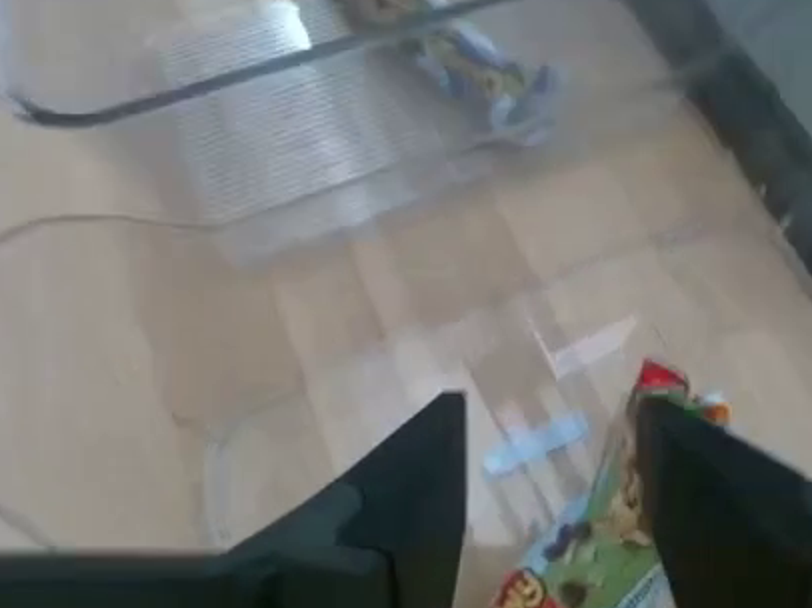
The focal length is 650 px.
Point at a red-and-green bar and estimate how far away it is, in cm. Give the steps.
Position in the image: (583, 583)
Edges: (557, 528), (657, 595)
Apparent span = sqrt((657 - 557)^2 + (595 - 528)^2) = 120 px
Real span ≈ 3.4 cm
Distance = focal length * real span / apparent span = 650 * 3.4 / 120 = 18.4 cm
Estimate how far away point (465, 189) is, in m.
0.26
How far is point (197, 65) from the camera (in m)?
0.28
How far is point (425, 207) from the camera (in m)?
0.26
